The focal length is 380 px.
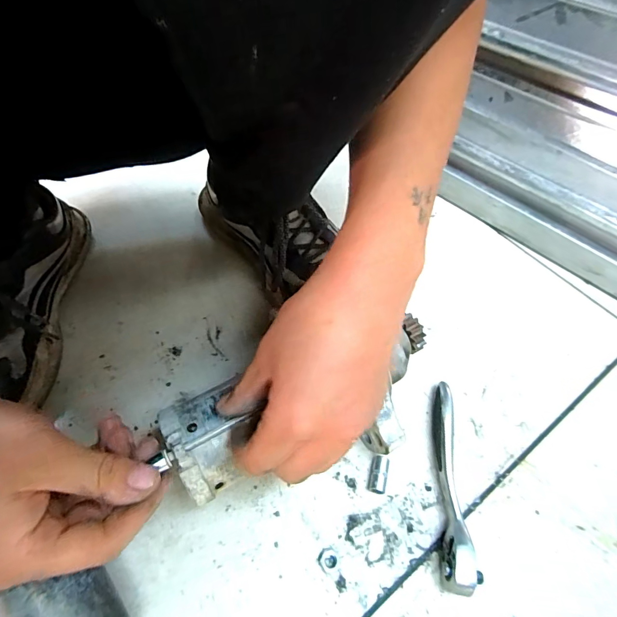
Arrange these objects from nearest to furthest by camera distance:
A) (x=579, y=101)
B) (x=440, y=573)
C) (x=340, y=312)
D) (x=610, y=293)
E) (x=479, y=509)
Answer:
(x=340, y=312) < (x=440, y=573) < (x=479, y=509) < (x=579, y=101) < (x=610, y=293)

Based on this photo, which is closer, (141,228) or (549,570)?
(549,570)

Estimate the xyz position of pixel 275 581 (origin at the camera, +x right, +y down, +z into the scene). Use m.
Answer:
(-0.022, 0.181, 0.253)

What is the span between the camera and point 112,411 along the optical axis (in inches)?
12.42

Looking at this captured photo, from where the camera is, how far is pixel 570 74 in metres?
0.36

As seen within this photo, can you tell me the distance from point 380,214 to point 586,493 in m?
0.28

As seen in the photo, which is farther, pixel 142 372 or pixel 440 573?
pixel 142 372

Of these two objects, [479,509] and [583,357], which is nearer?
[479,509]

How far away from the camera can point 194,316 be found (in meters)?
0.38

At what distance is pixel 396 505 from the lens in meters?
0.29

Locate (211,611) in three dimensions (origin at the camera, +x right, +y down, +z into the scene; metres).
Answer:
(-0.061, 0.192, 0.241)

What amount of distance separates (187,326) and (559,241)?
0.42 meters

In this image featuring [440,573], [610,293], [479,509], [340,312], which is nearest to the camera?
[340,312]

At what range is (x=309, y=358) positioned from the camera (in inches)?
7.19

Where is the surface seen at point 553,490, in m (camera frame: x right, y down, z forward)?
(0.192, 0.143, 0.299)

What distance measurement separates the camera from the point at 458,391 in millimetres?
348

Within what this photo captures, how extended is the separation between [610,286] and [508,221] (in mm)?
130

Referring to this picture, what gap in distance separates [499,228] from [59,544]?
0.51 metres

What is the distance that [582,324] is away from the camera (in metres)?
0.41

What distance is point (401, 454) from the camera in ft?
1.02

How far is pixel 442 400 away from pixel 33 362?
0.34 meters

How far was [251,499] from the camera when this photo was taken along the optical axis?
28.2 cm

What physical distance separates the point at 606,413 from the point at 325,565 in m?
0.28
